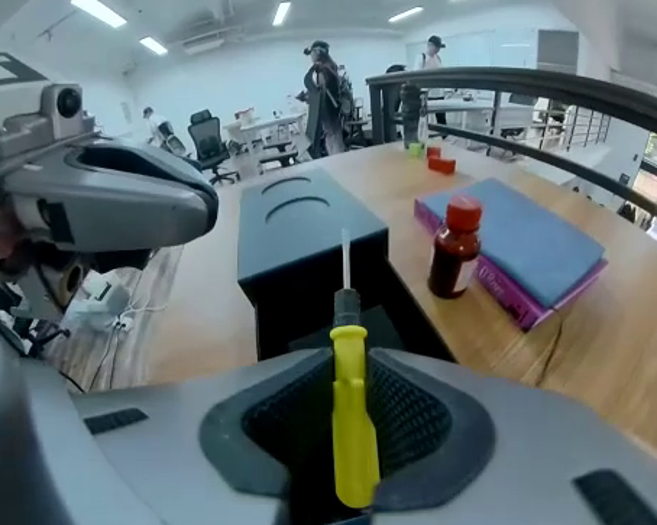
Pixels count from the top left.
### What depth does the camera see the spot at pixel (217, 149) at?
2.90 m.

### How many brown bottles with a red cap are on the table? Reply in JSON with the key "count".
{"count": 1}

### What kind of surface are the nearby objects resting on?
They are on a light wooden tabletop.

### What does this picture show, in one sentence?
A gripper holds a yellow-handled screwdriver over a wooden table with a dark box, a brown bottle with a red cap and a blue and purple stack, while people are in the room behind.

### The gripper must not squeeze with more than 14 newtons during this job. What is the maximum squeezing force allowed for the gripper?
14 newtons

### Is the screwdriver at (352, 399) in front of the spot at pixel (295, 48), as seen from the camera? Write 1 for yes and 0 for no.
1

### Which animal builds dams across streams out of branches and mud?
The beaver

